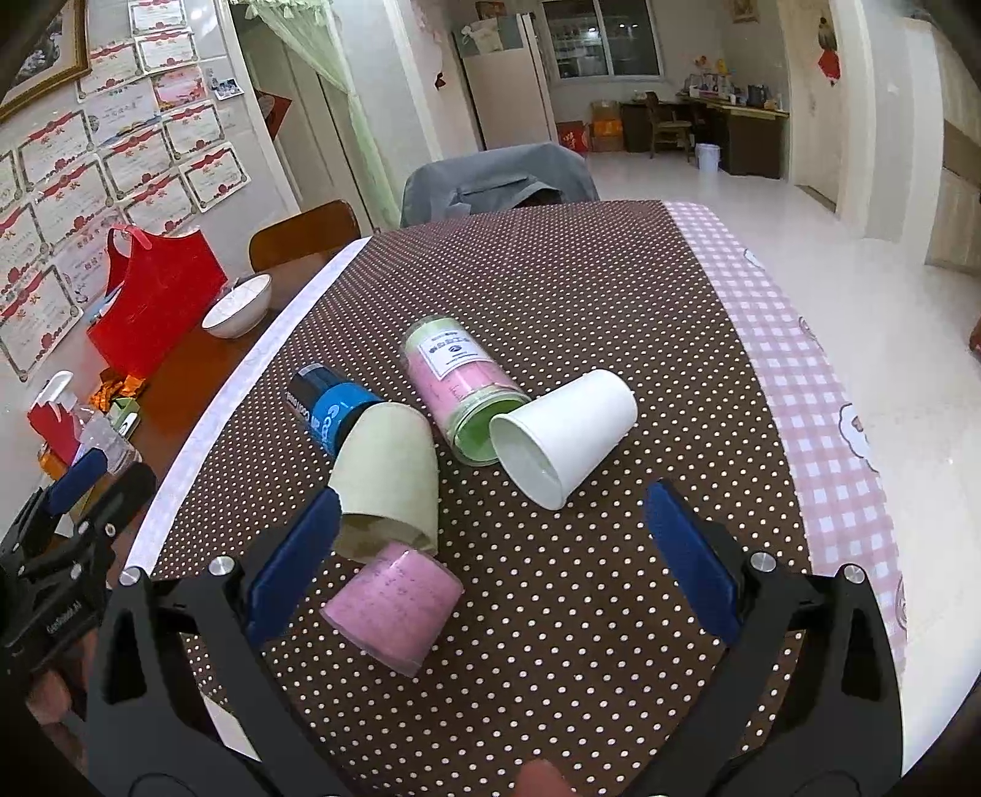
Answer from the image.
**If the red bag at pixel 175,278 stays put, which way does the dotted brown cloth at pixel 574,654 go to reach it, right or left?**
left

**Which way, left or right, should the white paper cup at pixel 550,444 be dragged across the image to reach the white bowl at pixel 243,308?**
left

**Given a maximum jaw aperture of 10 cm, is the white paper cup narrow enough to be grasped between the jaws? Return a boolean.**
true

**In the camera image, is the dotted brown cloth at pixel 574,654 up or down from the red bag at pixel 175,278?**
down

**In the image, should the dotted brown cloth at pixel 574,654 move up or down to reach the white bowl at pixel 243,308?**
up

